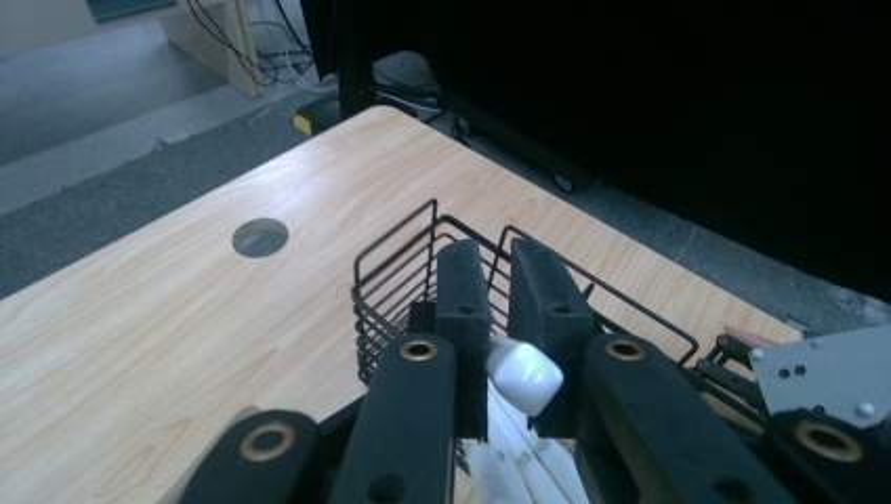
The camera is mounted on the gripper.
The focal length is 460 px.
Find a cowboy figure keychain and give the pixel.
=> Not in the image
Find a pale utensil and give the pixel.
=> x=522, y=379
